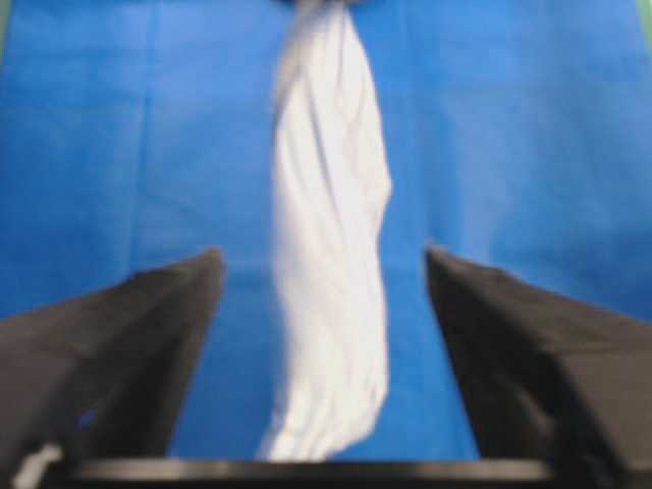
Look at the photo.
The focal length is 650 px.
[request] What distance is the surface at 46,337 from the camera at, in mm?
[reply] 100 millimeters
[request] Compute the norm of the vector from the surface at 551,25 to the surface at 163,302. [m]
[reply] 0.684 meters
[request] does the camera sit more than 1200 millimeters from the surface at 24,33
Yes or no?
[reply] no
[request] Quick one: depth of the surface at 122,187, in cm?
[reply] 63.3 centimeters
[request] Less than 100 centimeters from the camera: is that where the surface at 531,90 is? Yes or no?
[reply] yes
